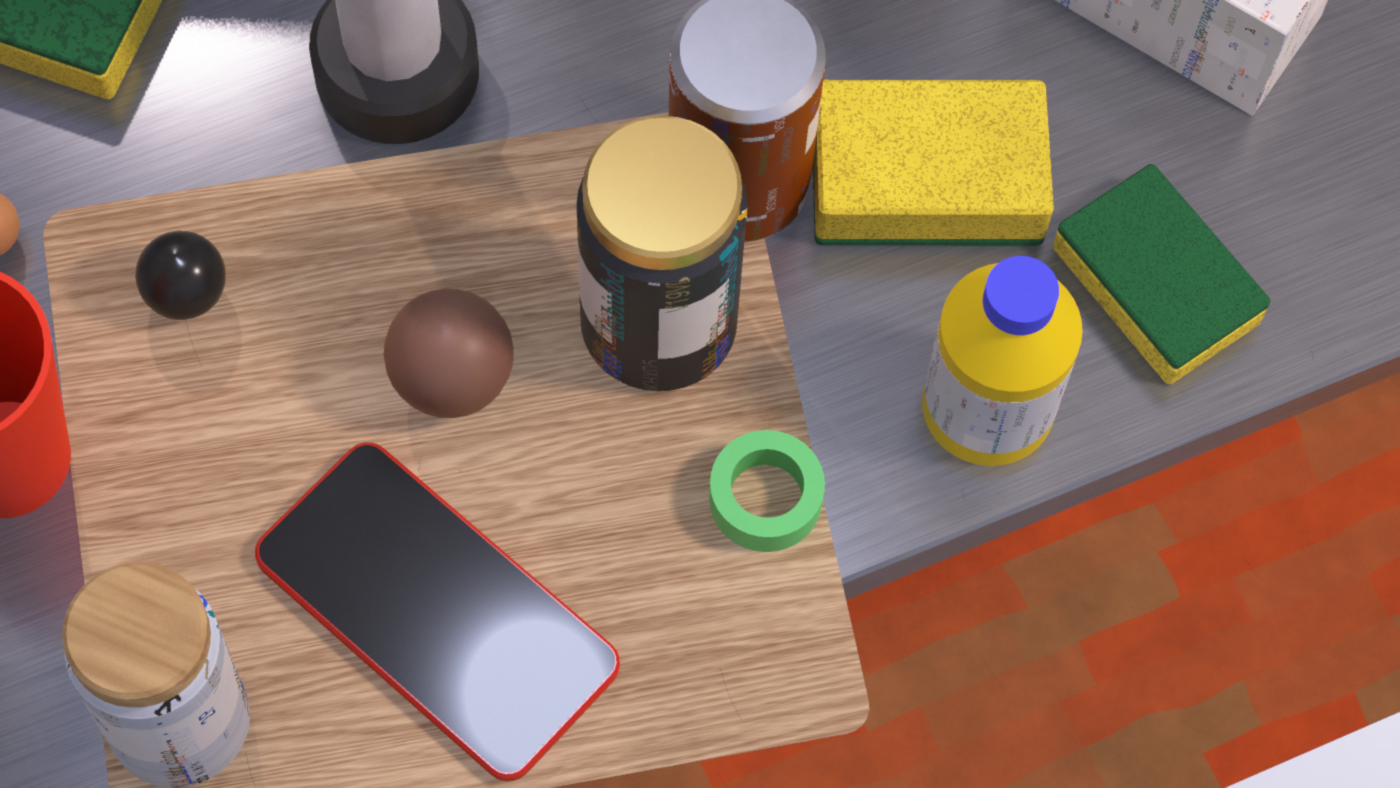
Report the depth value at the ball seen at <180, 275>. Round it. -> 4 ft
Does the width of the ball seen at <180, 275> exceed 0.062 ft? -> Yep
